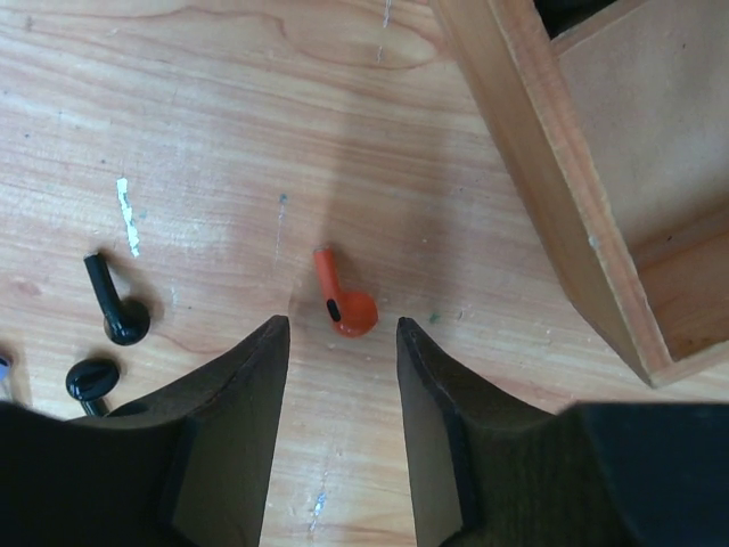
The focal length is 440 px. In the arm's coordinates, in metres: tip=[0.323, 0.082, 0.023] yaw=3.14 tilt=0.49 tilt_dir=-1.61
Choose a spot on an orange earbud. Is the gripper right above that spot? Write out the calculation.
Orange earbud: at (353, 310)
Going straight down, the gripper lands at: (342, 328)
Error right in the picture ~ 0.004 m
Error up in the picture ~ 0.007 m
Picture right, in the arm's axes = (cos(yaw), sin(yaw)) = (cos(3.14), sin(3.14)) = (-1.000, 0.002)
Picture up, in the arm's axes = (-sin(yaw), cos(yaw)) = (-0.002, -1.000)
Move = error right * picture right + error up * picture up = 0.004 * (-1.000, 0.002) + 0.007 * (-0.002, -1.000) = (-0.004, -0.007) m
Goal = tip + move = (0.323, 0.082) + (-0.004, -0.007) = (0.319, 0.075) m
Distance to move = sqrt((-0.004)**2 + (-0.007)**2) = 0.008 m
Lined up (within 0.02 m)? 0.008 < 0.02, so yes
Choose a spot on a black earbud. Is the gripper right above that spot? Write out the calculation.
Black earbud: at (92, 378)
Going straight down, the gripper lands at: (342, 328)
Error right in the picture ~ -0.090 m
Error up in the picture ~ -0.022 m
Picture right, in the arm's axes = (cos(yaw), sin(yaw)) = (cos(3.14), sin(3.14)) = (-1.000, 0.002)
Picture up, in the arm's axes = (-sin(yaw), cos(yaw)) = (-0.002, -1.000)
Move = error right * picture right + error up * picture up = -0.090 * (-1.000, 0.002) + (-0.022) * (-0.002, -1.000) = (0.090, 0.022) m
Goal = tip + move = (0.323, 0.082) + (0.090, 0.022) = (0.413, 0.104) m
Distance to move = sqrt(0.090**2 + 0.022**2) = 0.093 m
Lined up (within 0.02 m)? 0.093 >= 0.02, so no
